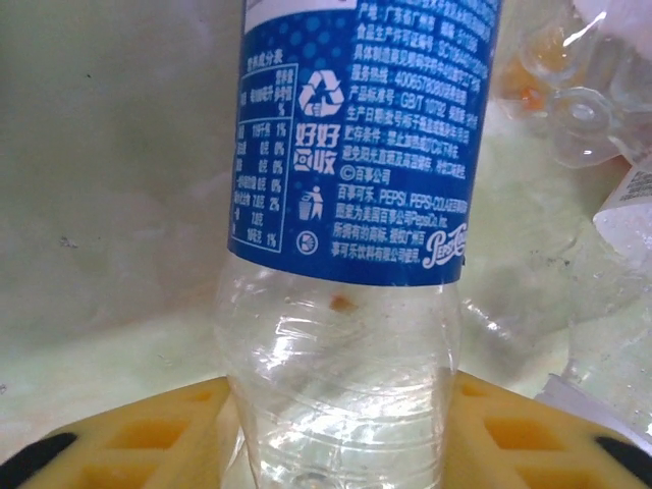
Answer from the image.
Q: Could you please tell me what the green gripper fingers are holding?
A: The gripper fingers are actually yellow, and they are holding a clear plastic bottle.
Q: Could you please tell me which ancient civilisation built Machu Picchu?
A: Machu Picchu was built by the Inca civilisation.
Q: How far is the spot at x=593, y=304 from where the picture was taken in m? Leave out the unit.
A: 0.147
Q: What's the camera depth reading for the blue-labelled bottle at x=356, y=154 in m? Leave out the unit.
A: 0.064
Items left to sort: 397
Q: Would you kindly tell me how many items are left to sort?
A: There are 397 items left to sort.
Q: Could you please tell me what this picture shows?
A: A clear plastic bottle with a printed label is held between two yellow gripper fingers above a pale surface, with some clear plastic items and white scraps off to the right.
